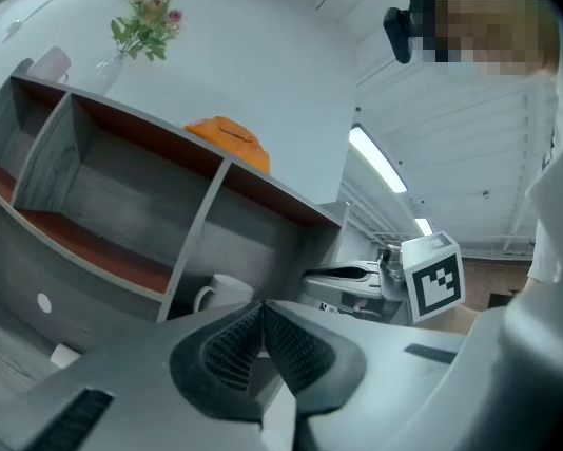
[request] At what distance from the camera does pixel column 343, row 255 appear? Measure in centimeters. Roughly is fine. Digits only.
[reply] 415
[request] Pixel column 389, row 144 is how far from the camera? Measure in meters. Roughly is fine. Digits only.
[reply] 1.81
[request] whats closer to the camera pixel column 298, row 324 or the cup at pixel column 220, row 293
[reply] pixel column 298, row 324
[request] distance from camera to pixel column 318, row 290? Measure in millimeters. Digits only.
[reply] 196
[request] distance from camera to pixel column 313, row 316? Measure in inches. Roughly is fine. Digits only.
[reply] 3
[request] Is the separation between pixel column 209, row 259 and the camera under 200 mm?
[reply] no
